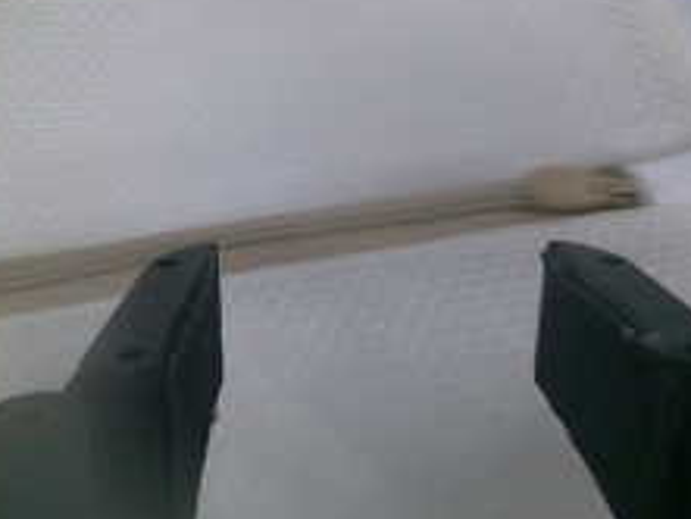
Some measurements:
As seen in the photo, which lies farther from the camera: the spot at pixel column 658, row 448 or the spot at pixel column 567, row 173?
Options: the spot at pixel column 658, row 448 | the spot at pixel column 567, row 173
the spot at pixel column 567, row 173
Tell me how far it is between the spot at pixel column 658, row 448 and the spot at pixel column 539, row 23.
Options: 17.0 cm | 26.5 cm
17.0 cm
Could you estimate how far the spot at pixel column 601, row 392 is from the camera?
Options: 8.0 cm | 2.0 cm | 4.0 cm | 16.0 cm
8.0 cm
does the spot at pixel column 433, row 26 sit further than 9.6 cm away from the lens
Options: Yes | No
Yes
